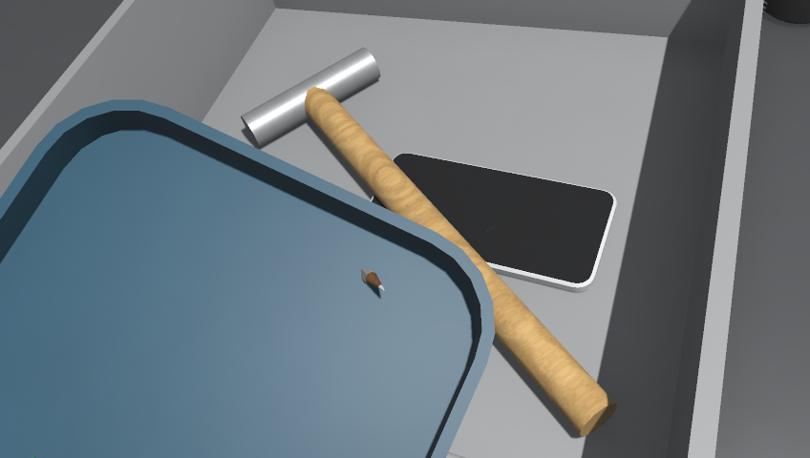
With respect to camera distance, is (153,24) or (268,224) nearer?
(268,224)

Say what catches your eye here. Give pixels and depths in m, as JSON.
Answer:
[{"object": "hammer", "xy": [416, 207], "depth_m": 0.461}]

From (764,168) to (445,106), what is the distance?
0.224 meters

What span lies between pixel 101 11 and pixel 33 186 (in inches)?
17.06

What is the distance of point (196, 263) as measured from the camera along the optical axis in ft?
1.150

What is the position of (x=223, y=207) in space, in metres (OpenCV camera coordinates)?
(-0.090, -0.011, 0.359)

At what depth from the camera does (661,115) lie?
1.650 feet

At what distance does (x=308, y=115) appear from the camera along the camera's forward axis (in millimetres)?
547

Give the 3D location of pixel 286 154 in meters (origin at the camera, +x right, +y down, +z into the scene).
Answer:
(-0.090, -0.057, 0.546)

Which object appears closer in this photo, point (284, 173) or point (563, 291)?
point (284, 173)

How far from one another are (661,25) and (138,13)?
1.244ft

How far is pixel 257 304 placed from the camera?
1.135ft

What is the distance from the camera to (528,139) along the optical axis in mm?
512

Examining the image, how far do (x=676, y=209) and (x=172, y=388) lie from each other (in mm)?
317

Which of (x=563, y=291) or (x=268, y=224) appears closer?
(x=268, y=224)

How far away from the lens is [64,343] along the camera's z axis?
33.7 cm

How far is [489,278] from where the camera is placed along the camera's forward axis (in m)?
0.421

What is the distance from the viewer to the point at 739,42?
37.4 centimetres
